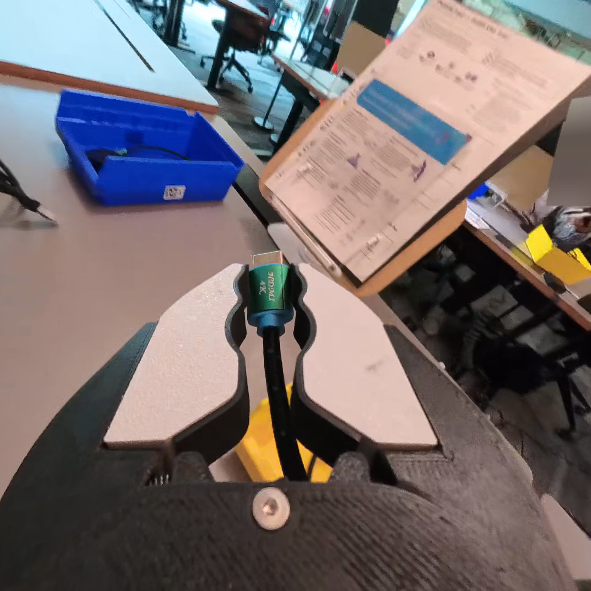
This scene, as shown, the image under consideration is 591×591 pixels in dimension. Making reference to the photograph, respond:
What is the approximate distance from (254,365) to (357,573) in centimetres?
43.8

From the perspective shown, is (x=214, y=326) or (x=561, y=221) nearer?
(x=214, y=326)

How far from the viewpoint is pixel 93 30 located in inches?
37.18

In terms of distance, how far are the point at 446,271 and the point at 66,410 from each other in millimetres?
2565

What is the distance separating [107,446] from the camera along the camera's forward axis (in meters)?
0.06

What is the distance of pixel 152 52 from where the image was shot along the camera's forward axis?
105.6 centimetres

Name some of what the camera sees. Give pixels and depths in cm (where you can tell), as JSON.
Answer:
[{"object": "tilted document stand", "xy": [403, 157], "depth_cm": 53.4}, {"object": "yellow bin", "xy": [260, 446]}, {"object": "blue bin", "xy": [147, 153]}, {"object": "grey table", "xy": [17, 320], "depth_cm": 35.0}, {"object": "green HDMI plug", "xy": [267, 296], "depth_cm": 12.9}]

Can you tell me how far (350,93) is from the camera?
580 mm

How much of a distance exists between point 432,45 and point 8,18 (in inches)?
41.38

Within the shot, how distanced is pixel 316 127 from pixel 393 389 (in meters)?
0.62

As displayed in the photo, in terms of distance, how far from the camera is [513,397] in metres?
2.07

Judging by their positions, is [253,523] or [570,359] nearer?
[253,523]

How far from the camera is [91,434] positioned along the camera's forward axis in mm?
62

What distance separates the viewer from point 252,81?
4122 mm

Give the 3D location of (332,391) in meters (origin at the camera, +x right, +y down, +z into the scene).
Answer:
(0.008, 0.022, 0.075)

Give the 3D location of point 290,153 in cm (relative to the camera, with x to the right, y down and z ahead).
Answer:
(-1.5, -28.1, 61.5)

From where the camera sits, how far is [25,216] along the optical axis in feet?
1.45

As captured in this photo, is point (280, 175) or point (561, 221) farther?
point (561, 221)
